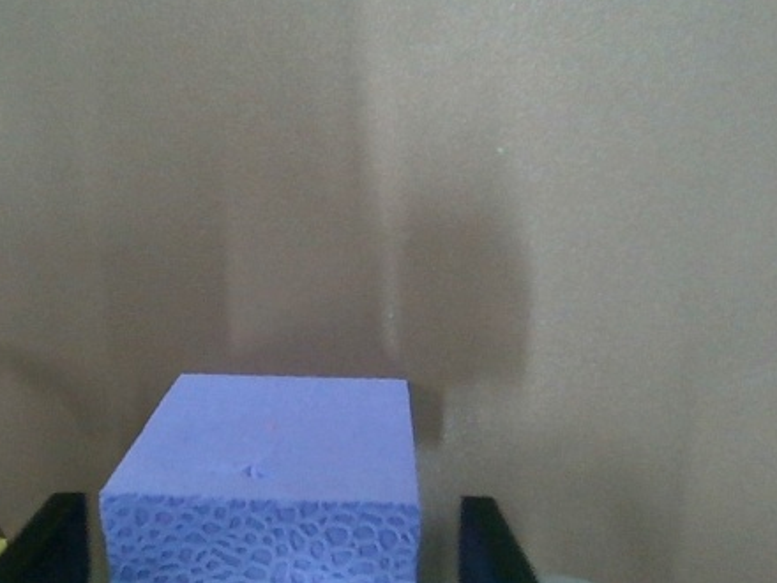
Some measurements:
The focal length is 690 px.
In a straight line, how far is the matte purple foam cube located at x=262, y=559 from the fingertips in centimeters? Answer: 4.3 cm
